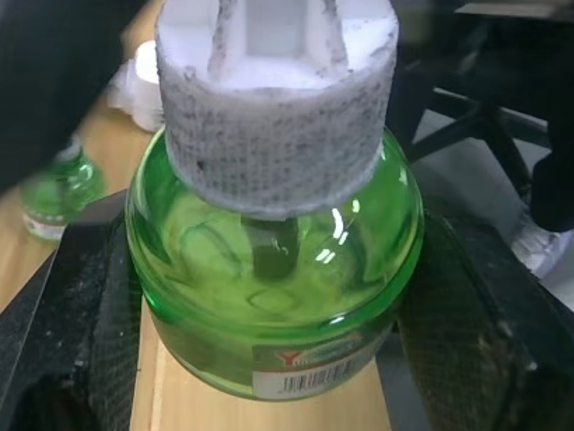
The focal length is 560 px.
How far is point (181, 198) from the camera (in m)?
0.068
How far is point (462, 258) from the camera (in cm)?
6.9
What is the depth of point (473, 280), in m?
0.066
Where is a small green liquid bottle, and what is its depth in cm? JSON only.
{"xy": [272, 309], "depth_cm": 6.8}
